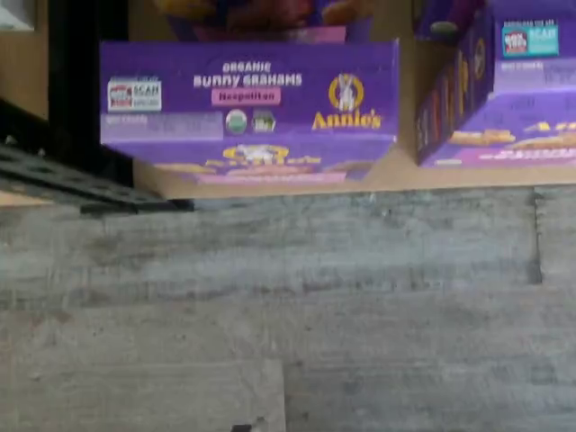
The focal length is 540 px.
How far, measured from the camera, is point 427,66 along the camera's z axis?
445 mm

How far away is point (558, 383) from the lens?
1.603ft

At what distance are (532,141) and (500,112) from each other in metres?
0.08

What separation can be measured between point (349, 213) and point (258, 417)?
20.7cm

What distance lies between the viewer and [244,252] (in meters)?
0.52

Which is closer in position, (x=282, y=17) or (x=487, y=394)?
(x=282, y=17)

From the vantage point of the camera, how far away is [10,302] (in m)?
0.53

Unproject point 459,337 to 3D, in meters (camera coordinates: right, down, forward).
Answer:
(0.149, 0.101, 0.497)

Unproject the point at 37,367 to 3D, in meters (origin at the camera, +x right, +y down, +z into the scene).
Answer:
(-0.246, 0.135, 0.521)

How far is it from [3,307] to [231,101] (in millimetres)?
402

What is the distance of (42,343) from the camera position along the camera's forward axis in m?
0.52

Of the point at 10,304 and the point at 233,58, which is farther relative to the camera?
the point at 10,304

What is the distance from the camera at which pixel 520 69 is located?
0.24 metres

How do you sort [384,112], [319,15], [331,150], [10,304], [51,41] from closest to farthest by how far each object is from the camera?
1. [384,112]
2. [331,150]
3. [319,15]
4. [51,41]
5. [10,304]

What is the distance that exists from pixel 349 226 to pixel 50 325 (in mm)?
301

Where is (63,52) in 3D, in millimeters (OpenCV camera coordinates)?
(-170, -126, 399)

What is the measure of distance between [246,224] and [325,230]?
7.6 cm

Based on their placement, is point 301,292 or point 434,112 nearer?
point 434,112

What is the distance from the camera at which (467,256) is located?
1.649 ft

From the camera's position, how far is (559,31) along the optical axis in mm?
241

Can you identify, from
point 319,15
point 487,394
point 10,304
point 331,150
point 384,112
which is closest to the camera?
point 384,112

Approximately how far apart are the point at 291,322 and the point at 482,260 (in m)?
0.19

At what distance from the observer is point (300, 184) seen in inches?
16.67
